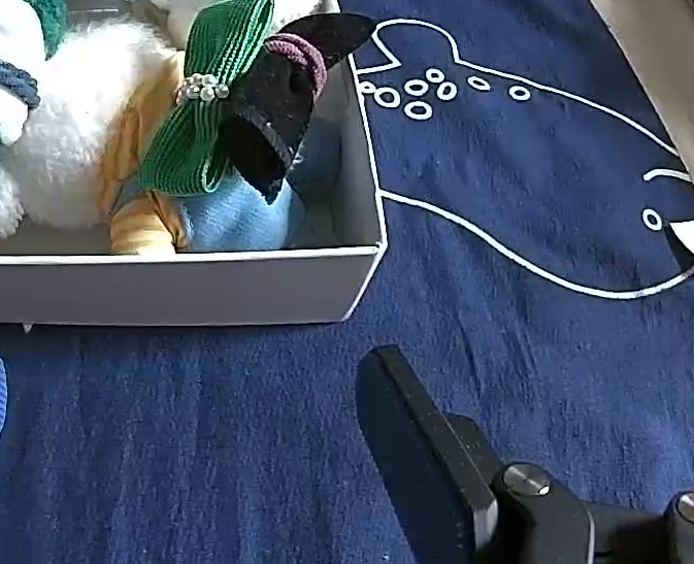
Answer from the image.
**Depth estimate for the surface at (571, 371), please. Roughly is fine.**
224 millimetres

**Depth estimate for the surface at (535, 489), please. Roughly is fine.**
83 millimetres

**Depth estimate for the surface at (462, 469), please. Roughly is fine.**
86 millimetres

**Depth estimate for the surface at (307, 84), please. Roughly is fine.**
179 millimetres

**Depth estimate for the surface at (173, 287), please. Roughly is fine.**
177 millimetres

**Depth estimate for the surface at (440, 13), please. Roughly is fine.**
305 millimetres

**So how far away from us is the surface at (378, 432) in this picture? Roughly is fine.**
110 millimetres

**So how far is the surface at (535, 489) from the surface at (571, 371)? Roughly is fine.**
153 millimetres

